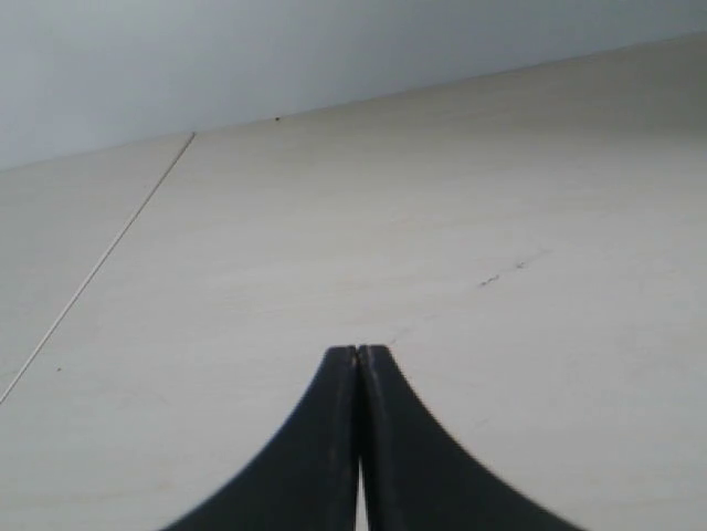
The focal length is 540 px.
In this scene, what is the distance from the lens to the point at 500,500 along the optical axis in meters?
0.063

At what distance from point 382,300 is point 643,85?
1.168 ft

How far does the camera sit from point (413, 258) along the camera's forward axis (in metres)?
0.415

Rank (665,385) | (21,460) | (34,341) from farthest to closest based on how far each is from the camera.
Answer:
(34,341) > (21,460) > (665,385)

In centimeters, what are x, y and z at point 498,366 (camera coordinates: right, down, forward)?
(8.6, 7.3, 31.9)

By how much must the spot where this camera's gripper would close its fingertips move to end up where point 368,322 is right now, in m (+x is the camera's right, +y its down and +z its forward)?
(0.010, 0.024, 0.253)

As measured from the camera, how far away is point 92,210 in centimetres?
62.0

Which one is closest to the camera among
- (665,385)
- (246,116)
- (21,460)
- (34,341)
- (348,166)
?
(665,385)

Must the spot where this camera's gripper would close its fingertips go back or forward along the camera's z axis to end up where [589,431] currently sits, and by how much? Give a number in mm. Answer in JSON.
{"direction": "forward", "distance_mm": 156}

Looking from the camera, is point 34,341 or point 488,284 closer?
point 488,284

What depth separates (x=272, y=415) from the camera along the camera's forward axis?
33.2 centimetres

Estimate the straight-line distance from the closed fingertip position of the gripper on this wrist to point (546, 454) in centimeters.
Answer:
19.4

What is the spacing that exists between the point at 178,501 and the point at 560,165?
0.378m

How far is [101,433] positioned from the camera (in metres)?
0.355

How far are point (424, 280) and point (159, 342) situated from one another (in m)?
0.204

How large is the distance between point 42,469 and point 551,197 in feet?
1.324

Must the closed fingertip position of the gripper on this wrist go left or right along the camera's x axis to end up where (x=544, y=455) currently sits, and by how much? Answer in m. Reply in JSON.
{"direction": "right", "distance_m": 0.094}

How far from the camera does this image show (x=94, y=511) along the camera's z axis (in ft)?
1.018

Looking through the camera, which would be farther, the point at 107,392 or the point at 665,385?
the point at 107,392

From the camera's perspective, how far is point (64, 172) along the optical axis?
73.6cm

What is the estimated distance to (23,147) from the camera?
0.770 m

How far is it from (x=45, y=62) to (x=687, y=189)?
0.711 metres

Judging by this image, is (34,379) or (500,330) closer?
(500,330)

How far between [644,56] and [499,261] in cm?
34.7

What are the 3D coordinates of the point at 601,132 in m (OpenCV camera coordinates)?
(0.222, -0.096, 0.487)

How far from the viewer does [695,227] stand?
367mm

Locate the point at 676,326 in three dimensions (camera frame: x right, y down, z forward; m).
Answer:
(0.184, 0.049, 0.311)
